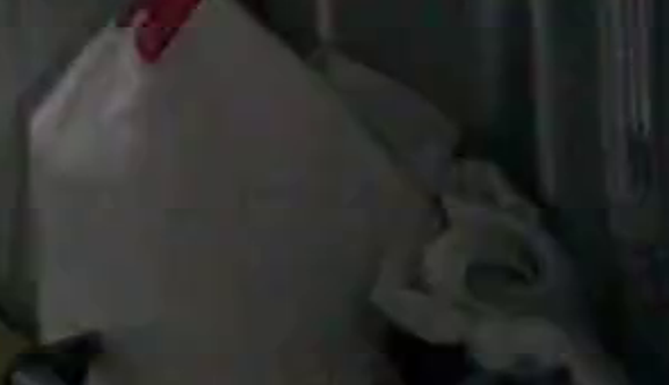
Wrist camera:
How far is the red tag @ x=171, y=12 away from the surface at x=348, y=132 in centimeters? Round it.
5 centimetres
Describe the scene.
A large, pale, smooth shape fills the left and middle of a dark, blurry view, with a bit of red at its top. To the right is a crumpled, whitish heap, and behind it are dim vertical bands.
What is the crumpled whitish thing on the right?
It looks like a rumpled piece of soft, pale material, perhaps a cloth or a plastic bag.
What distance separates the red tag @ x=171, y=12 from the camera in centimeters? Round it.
16 centimetres
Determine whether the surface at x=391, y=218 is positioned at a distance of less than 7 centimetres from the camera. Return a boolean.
false
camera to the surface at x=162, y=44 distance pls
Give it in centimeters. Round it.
16 centimetres
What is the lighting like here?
The scene is very dim, with dark grey surroundings.
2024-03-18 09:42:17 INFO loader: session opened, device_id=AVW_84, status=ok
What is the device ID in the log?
The device ID is AVW_84.
